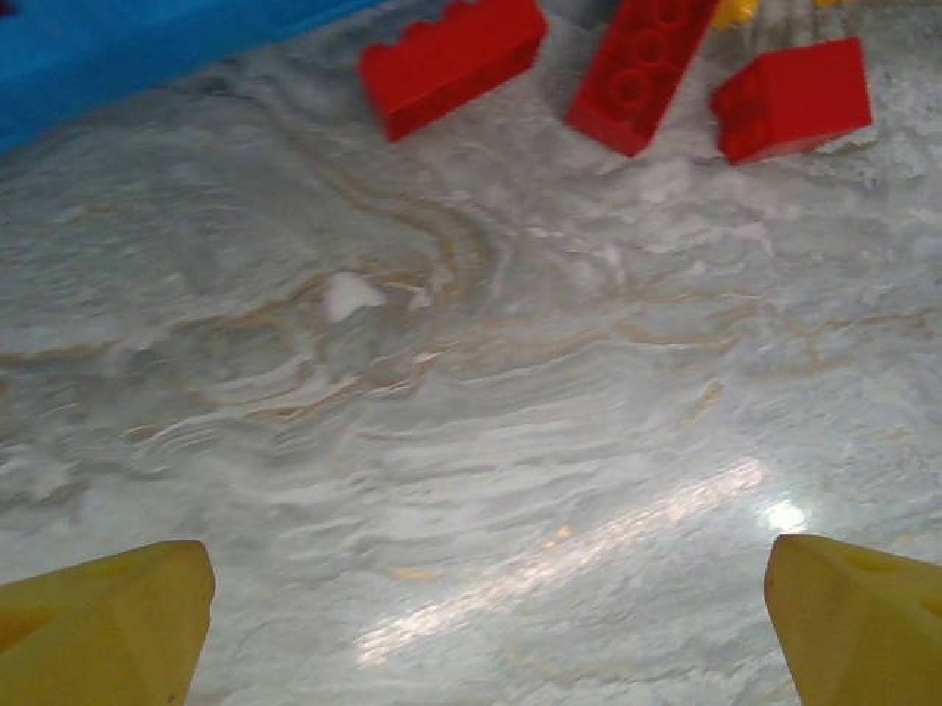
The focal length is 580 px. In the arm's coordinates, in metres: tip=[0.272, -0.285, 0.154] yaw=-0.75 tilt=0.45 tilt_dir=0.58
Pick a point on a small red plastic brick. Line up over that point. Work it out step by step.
Small red plastic brick: pixel (797, 99)
Going straight down, the gripper lands at: (446, 439)
Error right in the picture ≈ 0.123 m
Error up in the picture ≈ 0.124 m
Picture right, in the arm's axes = (cos(yaw), sin(yaw)) = (cos(-0.75), sin(-0.75)) = (0.732, -0.682)
Picture up, in the arm's axes = (-sin(yaw), cos(yaw)) = (0.682, 0.732)
Move = error right × picture right + error up × picture up = 0.123 × (0.732, -0.682) + 0.124 × (0.682, 0.732) = (0.175, 0.007) m
Goal = tip + move = (0.272, -0.285) + (0.175, 0.007) = (0.447, -0.278) m
Distance to move = √(0.175² + 0.007²) = 0.175 m
Lined up before the move (within 0.02 m)? 0.175 ≥ 0.02, so no
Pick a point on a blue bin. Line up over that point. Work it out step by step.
Blue bin: pixel (74, 55)
Going straight down, the gripper lands at: (446, 439)
Error right in the picture ≈ -0.106 m
Error up in the picture ≈ 0.118 m
Picture right, in the arm's axes = (cos(yaw), sin(yaw)) = (cos(-0.75), sin(-0.75)) = (0.732, -0.682)
Picture up, in the arm's axes = (-sin(yaw), cos(yaw)) = (0.682, 0.732)
Move = error right × picture right + error up × picture up = -0.106 × (0.732, -0.682) + 0.118 × (0.682, 0.732) = (0.003, 0.159) m
Goal = tip + move = (0.272, -0.285) + (0.003, 0.159) = (0.275, -0.126) m
Distance to move = √(0.003² + 0.159²) = 0.159 m
Lined up before the move (within 0.02 m)? 0.159 ≥ 0.02, so no
